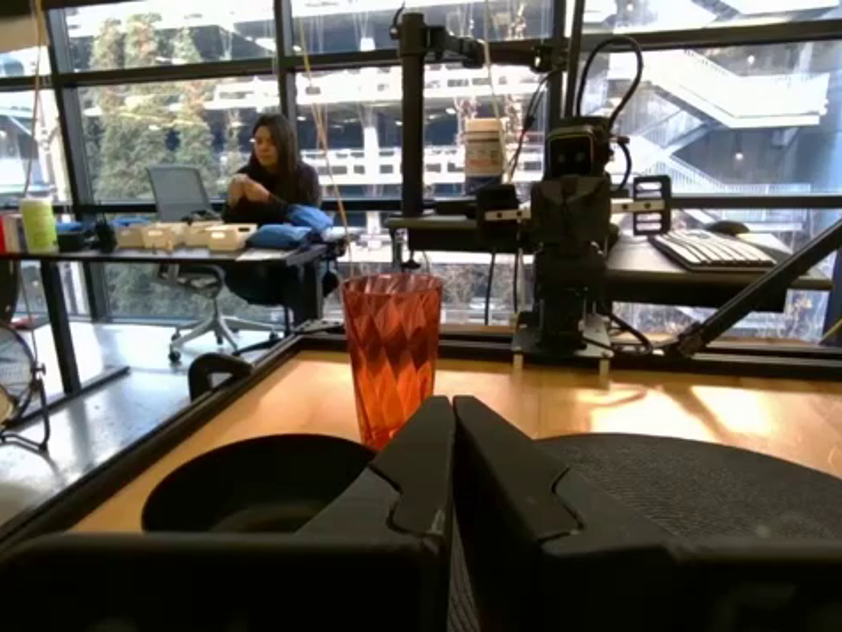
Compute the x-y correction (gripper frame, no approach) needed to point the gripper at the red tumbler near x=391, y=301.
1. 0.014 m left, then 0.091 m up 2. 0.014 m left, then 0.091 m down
2. 0.014 m left, then 0.091 m down

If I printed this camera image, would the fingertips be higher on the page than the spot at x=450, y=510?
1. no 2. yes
2. yes

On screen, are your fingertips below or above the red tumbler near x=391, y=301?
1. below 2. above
1. below

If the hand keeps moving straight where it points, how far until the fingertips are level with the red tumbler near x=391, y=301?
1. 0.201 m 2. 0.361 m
2. 0.361 m

